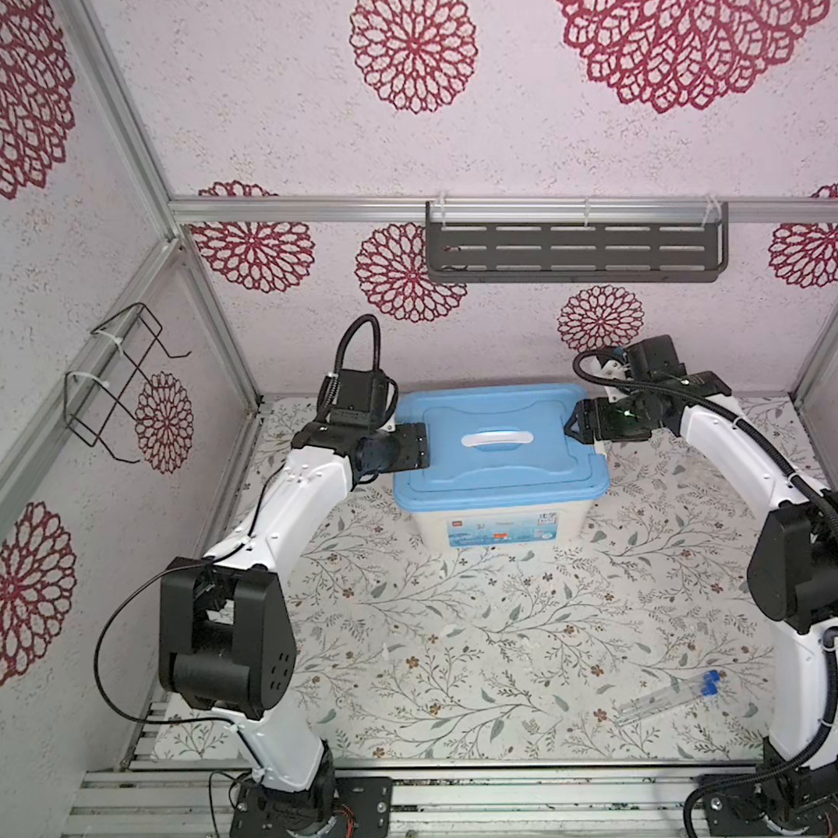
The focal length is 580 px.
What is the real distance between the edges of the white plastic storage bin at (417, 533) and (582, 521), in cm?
27.1
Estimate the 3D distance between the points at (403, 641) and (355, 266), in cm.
65.4
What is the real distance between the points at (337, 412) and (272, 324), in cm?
53.9
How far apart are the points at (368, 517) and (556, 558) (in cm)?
34.6
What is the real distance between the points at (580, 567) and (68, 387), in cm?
77.6
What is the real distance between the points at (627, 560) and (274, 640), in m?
0.65
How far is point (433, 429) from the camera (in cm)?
94.6
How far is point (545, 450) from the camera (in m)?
0.92
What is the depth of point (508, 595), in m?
0.95
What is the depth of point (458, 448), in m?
0.92
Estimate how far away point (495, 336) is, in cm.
117.4
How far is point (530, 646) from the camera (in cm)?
89.7
